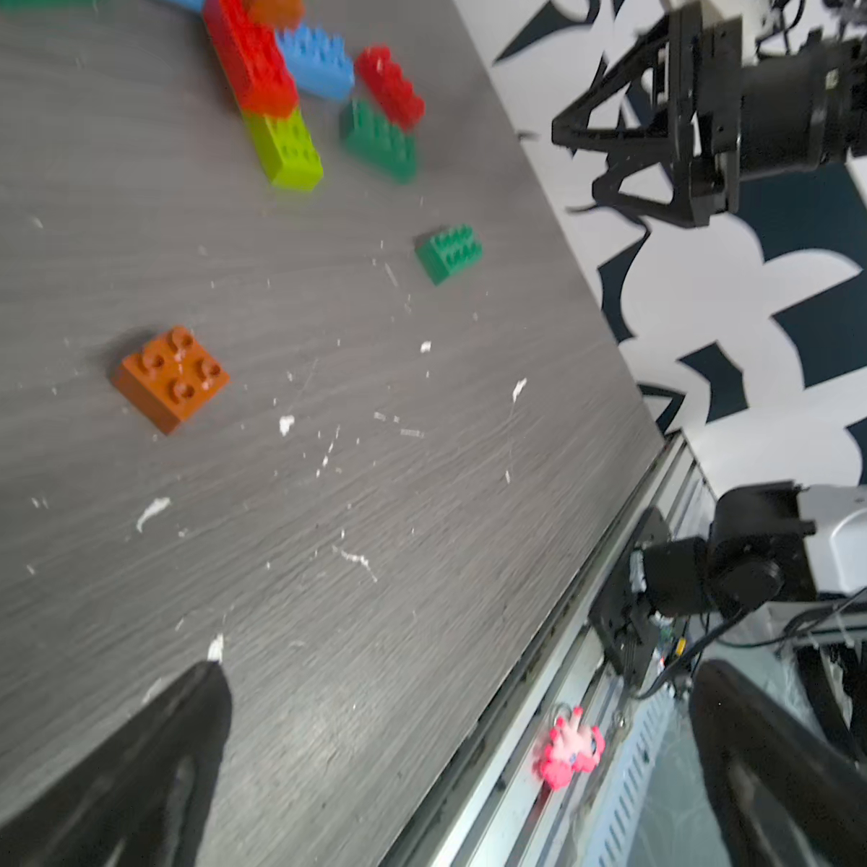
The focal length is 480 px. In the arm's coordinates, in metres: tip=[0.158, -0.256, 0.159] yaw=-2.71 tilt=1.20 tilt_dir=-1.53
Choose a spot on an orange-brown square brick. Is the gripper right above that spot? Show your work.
Orange-brown square brick: at (171, 377)
Spot straight below the gripper: (184, 716)
Gap right in the image ≈ -0.045 m
Gap up in the image ≈ 0.115 m
Image right, in the arm's axes = (cos(yaw), sin(yaw)) = (cos(-2.71), sin(-2.71)) = (-0.908, -0.418)
Image up, in the arm's axes = (-sin(yaw), cos(yaw)) = (0.418, -0.908)
Move = gap right × image right + gap up × image up = -0.045 × (-0.908, -0.418) + 0.115 × (0.418, -0.908) = (0.089, -0.086) m
New position = tip + move = (0.158, -0.256) + (0.089, -0.086) = (0.247, -0.342) m
Distance to move = √(0.089² + (-0.086)²) = 0.124 m
Lined up (within 0.02 m)? 0.124 ≥ 0.02, so no
